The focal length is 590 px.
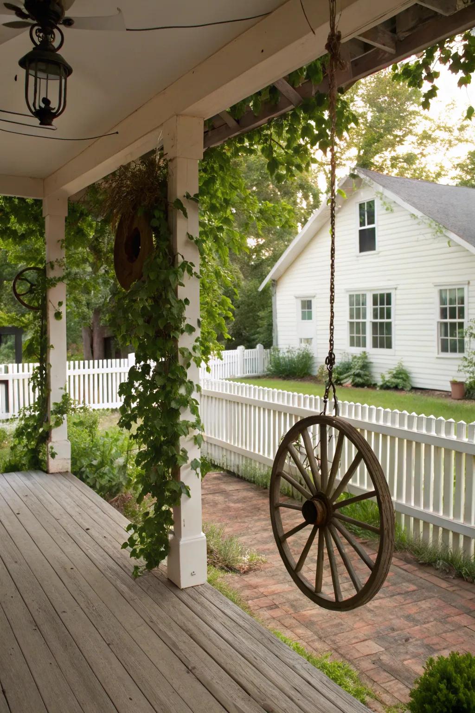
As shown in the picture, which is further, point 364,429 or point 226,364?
point 226,364

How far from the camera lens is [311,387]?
12773 millimetres

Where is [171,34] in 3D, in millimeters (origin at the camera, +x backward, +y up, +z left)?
(-2555, 1399, 287)

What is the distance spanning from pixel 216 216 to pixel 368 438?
2.21 m

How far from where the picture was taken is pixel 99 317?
1619cm

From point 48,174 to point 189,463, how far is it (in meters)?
3.28

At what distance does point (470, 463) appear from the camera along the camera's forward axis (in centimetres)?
400

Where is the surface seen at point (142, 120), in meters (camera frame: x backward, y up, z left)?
(-3.43, 1.37, 0.56)

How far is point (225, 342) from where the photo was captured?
1892cm

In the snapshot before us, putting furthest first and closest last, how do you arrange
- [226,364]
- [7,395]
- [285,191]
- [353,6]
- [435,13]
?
1. [285,191]
2. [226,364]
3. [7,395]
4. [435,13]
5. [353,6]

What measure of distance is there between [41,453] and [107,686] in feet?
12.1

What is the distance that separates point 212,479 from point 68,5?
5291mm

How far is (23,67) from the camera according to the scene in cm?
226

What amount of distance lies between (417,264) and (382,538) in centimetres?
1076

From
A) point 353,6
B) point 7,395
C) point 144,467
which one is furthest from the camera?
point 7,395

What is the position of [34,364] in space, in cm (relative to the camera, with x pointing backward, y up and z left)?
(-1064, -15, 368)

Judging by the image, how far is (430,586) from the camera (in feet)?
12.4

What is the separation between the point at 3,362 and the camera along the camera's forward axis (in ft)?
60.4

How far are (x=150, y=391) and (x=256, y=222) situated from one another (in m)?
2.48

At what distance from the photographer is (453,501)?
415 centimetres

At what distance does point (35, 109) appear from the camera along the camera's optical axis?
2.28 metres

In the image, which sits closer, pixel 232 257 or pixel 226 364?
pixel 226 364

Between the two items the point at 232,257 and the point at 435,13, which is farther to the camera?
the point at 232,257
